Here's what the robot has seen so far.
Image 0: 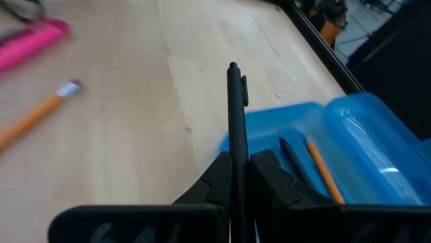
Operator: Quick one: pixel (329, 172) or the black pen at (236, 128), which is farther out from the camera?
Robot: pixel (329, 172)
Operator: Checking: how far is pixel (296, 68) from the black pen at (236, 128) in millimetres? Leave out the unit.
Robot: 269
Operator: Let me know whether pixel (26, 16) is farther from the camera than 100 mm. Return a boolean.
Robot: true
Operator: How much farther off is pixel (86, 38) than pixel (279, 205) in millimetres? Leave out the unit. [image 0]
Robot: 138
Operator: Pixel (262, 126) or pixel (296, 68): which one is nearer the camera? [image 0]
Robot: pixel (262, 126)
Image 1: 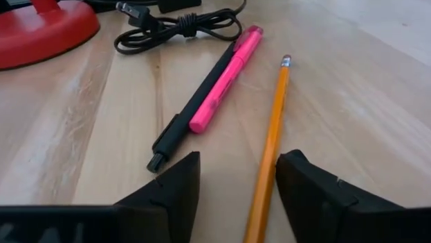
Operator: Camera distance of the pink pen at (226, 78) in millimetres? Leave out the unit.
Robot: 155
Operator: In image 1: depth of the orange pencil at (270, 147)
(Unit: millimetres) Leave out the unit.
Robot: 113
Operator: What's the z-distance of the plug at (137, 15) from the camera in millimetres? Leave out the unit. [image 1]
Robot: 198
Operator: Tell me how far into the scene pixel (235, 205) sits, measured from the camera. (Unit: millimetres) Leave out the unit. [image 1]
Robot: 98
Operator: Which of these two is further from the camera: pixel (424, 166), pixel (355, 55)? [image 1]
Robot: pixel (355, 55)
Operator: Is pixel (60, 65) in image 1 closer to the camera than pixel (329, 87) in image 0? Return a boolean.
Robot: true
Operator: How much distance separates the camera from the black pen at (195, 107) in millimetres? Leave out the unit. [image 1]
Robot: 137
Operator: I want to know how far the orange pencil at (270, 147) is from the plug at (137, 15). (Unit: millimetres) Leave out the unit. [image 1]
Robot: 168
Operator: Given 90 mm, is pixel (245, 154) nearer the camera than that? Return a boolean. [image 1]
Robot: false
